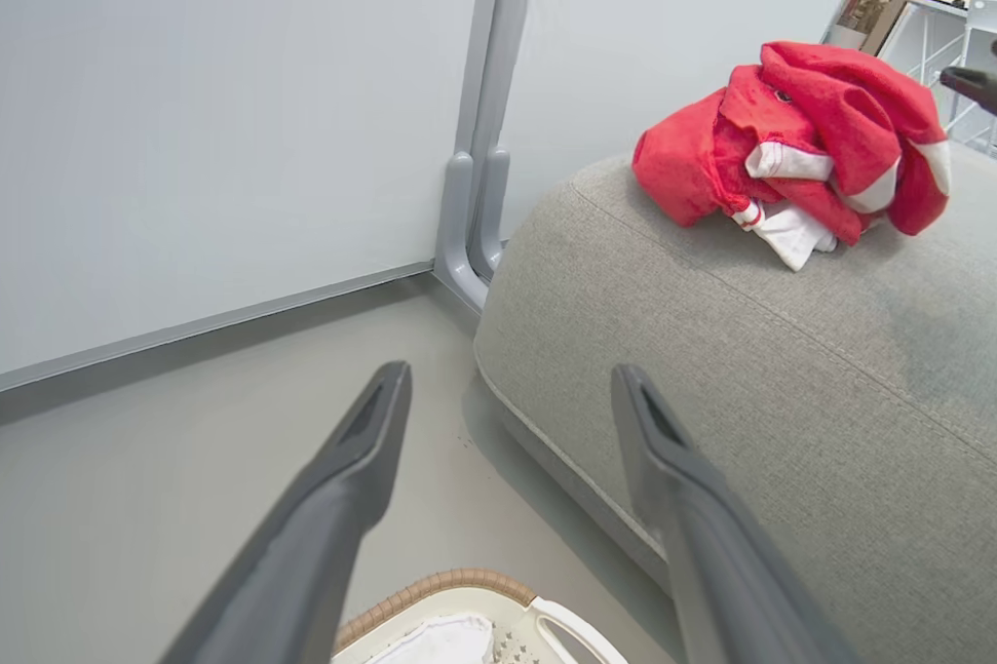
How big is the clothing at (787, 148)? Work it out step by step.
Actual size ≈ 15.0 cm
Opposite edges: (760, 57), (818, 250)
Size in pixels = sqrt((818 - 760)^2 + (250 - 57)^2) = 202 px
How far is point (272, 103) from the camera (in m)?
0.480
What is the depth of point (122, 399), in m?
0.570
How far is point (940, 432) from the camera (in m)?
0.283
